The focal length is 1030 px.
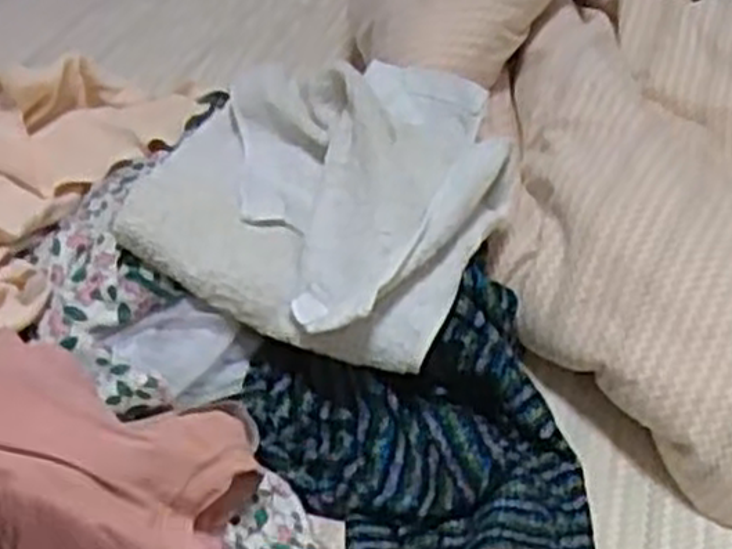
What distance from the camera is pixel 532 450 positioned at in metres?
0.676

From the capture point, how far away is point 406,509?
626 millimetres

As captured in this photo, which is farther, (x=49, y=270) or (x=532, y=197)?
(x=532, y=197)

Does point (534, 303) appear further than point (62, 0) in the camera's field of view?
No

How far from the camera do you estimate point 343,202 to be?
2.235ft

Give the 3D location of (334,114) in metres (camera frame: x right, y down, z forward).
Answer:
(-0.023, -0.115, 0.745)

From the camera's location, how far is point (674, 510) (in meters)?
0.663

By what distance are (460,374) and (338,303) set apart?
0.098 meters

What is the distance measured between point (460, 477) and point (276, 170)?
0.900ft

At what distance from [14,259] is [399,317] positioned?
26.6 centimetres

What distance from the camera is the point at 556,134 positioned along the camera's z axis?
78.3 centimetres

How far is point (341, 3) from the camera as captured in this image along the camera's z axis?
1074 mm

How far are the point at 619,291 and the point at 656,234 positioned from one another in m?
0.048

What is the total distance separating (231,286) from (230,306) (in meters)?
0.014

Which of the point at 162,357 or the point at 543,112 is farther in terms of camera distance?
the point at 543,112

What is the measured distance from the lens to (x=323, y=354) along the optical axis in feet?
2.168

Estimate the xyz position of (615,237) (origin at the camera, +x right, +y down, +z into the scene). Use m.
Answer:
(0.170, -0.026, 0.701)

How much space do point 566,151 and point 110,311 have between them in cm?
34.8

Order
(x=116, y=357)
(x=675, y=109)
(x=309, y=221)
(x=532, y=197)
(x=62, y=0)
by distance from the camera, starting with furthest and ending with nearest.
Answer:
(x=62, y=0), (x=675, y=109), (x=532, y=197), (x=309, y=221), (x=116, y=357)

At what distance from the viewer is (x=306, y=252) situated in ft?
2.202

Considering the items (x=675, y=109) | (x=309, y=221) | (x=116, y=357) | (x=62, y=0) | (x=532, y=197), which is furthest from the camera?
(x=62, y=0)

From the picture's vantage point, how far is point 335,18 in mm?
1064

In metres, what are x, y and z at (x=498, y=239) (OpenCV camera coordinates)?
(0.098, -0.025, 0.759)
